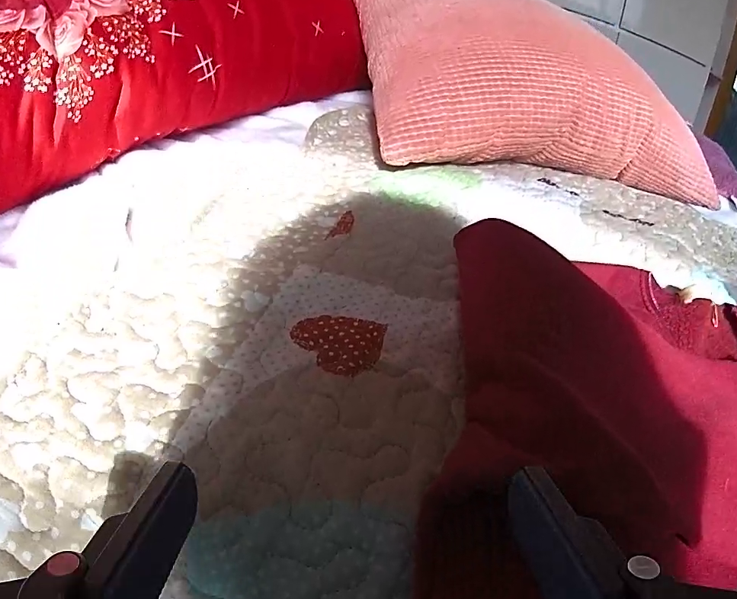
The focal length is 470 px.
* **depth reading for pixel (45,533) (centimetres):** 12.2
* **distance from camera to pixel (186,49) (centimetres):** 34.7
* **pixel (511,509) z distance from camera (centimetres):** 10.8
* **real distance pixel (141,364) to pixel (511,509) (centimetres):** 16.5
